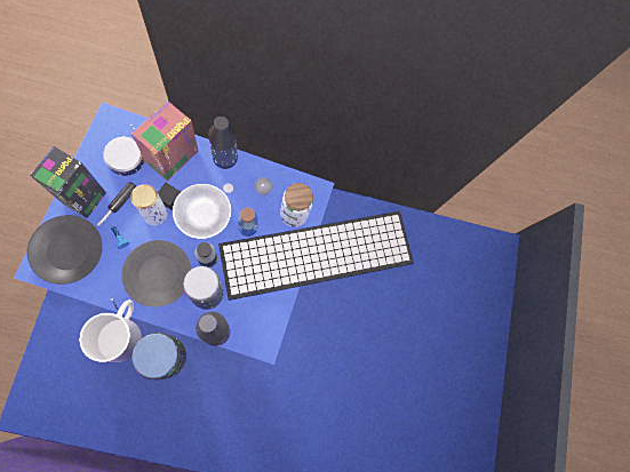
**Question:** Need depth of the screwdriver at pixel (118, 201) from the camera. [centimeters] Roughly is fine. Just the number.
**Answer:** 114

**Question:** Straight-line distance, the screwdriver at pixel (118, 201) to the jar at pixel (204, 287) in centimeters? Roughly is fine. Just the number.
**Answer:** 32

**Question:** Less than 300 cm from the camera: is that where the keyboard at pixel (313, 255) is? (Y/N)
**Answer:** Y

